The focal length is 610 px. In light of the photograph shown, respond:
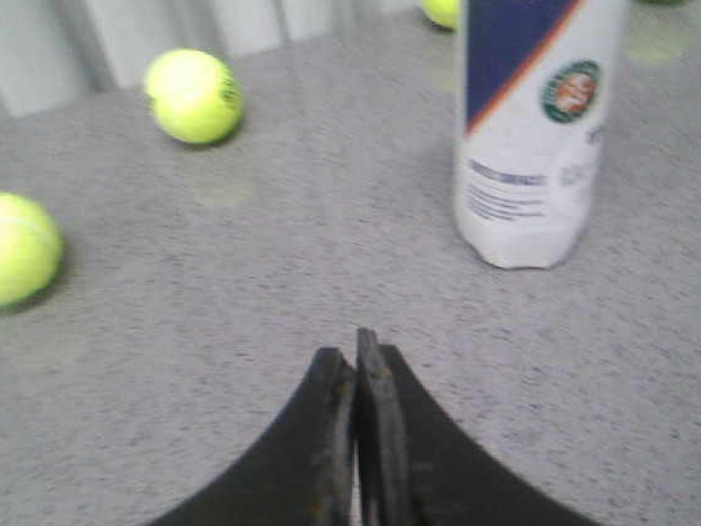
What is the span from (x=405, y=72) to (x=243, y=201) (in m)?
0.186

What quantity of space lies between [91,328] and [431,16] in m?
0.402

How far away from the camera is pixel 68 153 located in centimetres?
49.7

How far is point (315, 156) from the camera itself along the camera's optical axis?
44.7cm

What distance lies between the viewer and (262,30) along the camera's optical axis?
588 mm

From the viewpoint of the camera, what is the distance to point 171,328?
350 millimetres

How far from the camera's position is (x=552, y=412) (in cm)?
27.9

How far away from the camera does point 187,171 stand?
0.457 metres

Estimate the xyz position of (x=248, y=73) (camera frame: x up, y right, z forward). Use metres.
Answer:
(0.171, -0.092, 0.546)

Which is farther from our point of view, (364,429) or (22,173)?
(22,173)

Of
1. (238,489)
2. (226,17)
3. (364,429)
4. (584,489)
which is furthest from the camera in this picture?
(226,17)

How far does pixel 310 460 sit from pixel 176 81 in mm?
407

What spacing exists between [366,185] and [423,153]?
0.162 ft

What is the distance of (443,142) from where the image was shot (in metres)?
0.433

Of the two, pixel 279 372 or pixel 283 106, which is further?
pixel 283 106

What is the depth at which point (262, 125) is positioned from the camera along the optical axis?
486mm

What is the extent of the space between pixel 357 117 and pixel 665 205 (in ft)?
0.745

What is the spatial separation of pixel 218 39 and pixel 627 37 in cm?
36.3

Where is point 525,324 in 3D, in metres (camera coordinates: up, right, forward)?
(-0.032, 0.090, 0.314)

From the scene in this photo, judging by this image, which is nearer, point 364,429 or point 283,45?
point 364,429

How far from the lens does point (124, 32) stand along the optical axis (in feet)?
1.763

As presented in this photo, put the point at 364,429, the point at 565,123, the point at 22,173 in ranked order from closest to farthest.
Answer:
the point at 364,429
the point at 565,123
the point at 22,173

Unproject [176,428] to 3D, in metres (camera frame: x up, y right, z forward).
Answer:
(-0.081, -0.085, 0.304)
